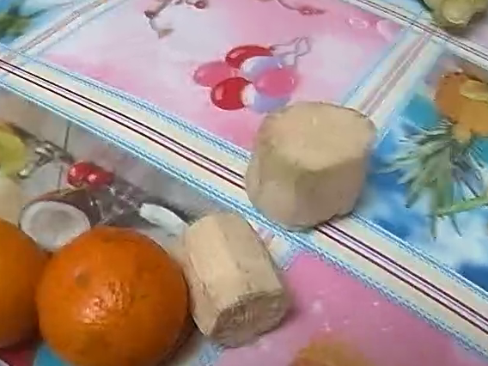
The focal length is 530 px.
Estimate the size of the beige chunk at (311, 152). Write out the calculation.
True size ≈ 3.8 cm
Opposite edges: (291, 227), (325, 103)
Apparent size = √((325 - 291)² + (227 - 103)²) = 129 px
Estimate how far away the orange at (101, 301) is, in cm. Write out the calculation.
True size ≈ 3.5 cm
Opposite edges: (38, 301), (187, 301)
Apparent size = 187 - 38 = 149 px
Distance = focal length · true size / apparent size = 530 · 3.5 / 149 = 12.4 cm
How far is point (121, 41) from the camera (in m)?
0.21
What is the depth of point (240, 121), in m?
0.18
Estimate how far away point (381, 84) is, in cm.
19.4
